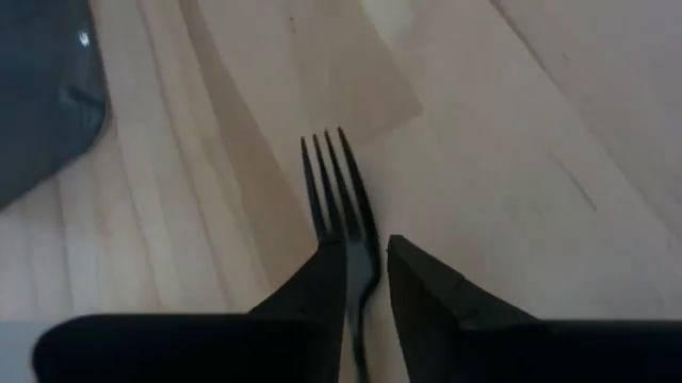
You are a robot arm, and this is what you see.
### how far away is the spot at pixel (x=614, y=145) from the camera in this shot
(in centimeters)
Approx. 11.8 cm.

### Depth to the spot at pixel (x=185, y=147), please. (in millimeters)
Approx. 182 mm.

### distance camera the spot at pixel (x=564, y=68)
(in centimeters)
Approx. 12.9 cm.

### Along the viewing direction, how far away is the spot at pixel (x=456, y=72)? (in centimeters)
Approx. 14.2 cm.

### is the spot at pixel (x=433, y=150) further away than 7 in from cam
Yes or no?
No.

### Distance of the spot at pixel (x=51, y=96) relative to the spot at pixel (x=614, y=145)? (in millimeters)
Approx. 306 mm.

